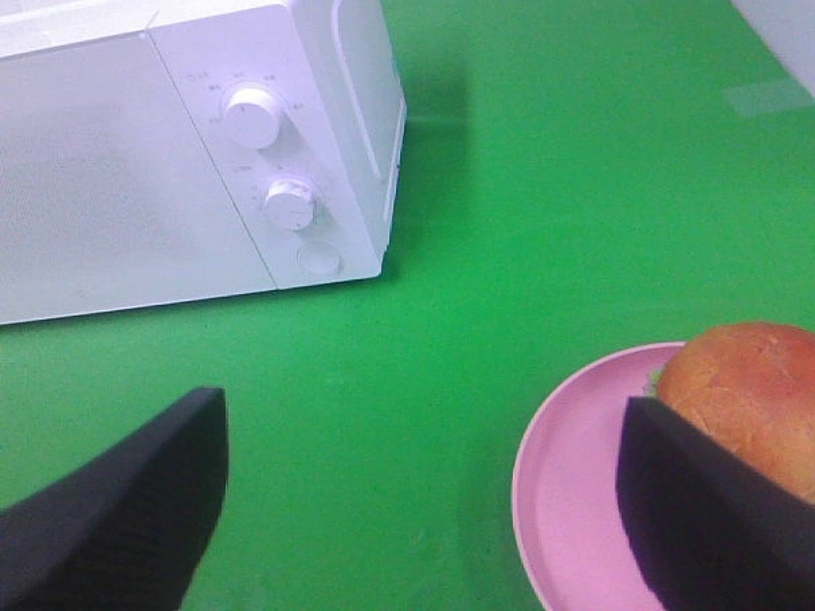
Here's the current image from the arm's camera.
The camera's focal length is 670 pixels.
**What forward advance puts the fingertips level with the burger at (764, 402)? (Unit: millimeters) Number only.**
159

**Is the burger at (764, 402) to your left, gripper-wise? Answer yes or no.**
no

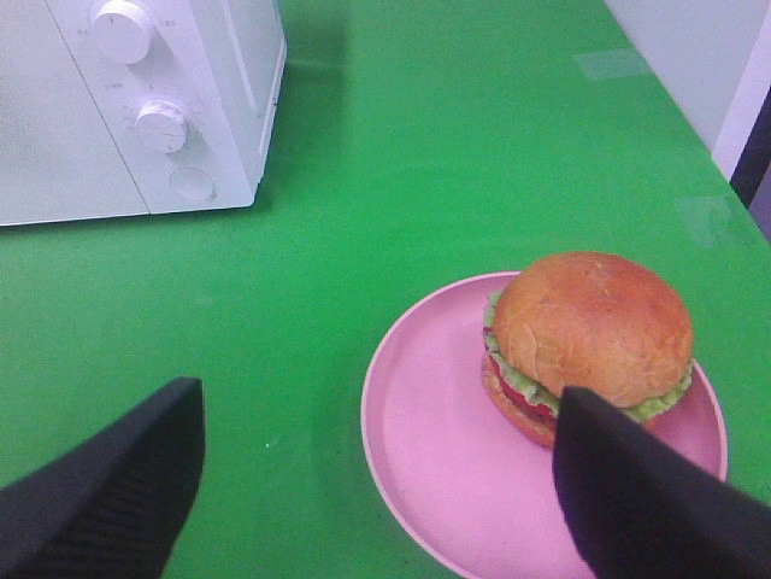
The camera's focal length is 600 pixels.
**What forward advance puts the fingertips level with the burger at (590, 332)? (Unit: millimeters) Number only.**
165

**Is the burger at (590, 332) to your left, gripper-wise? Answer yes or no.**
no

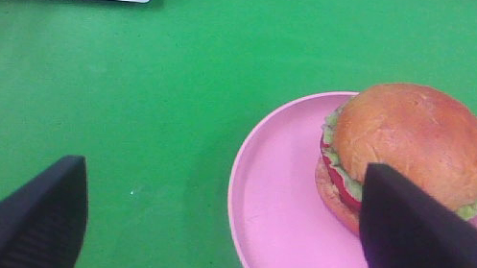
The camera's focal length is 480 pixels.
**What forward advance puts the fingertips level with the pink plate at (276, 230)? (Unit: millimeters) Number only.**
208

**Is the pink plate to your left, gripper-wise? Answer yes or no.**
no

